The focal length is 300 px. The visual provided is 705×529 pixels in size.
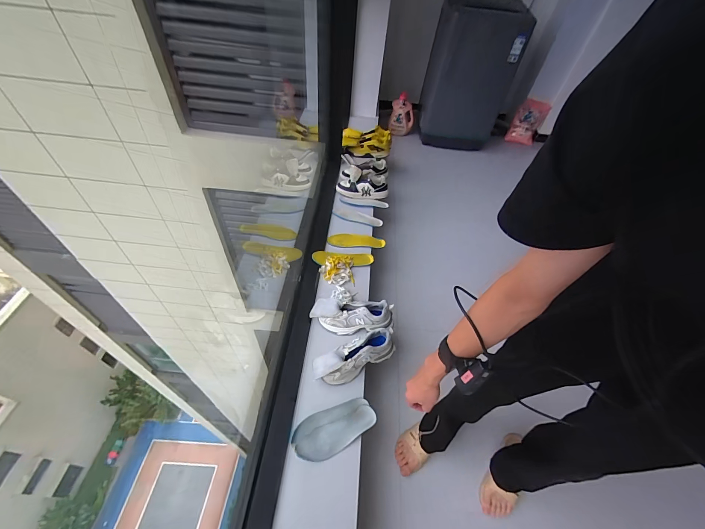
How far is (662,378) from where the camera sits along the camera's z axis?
39.3 centimetres

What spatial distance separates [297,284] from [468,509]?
1075 millimetres

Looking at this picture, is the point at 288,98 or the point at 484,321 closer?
the point at 484,321

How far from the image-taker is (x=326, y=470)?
87.8 centimetres

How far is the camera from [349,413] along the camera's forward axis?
0.968 metres

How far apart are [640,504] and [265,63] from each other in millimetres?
2925

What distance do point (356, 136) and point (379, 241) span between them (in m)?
0.835

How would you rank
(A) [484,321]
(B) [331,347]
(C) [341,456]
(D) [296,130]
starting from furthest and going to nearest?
(D) [296,130] → (B) [331,347] → (C) [341,456] → (A) [484,321]

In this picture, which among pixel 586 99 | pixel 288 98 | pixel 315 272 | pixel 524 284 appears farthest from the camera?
pixel 288 98

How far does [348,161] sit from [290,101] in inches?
38.72

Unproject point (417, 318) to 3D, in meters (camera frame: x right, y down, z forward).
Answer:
(0.348, 0.291, 1.631)

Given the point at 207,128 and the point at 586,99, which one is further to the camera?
the point at 207,128

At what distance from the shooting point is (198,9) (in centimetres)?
189.5

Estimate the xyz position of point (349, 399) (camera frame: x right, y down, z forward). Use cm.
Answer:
(-1.1, 44.3, 99.7)

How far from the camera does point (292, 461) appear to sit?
2.894 feet

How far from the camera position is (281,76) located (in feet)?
6.924

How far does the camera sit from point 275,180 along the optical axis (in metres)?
1.599

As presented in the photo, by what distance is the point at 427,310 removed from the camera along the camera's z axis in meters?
1.650

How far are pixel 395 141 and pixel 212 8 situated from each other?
1.407 metres

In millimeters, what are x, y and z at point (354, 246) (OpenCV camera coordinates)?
(11, -85, 1416)

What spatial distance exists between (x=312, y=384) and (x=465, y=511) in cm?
78.0

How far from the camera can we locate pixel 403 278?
1.657 m
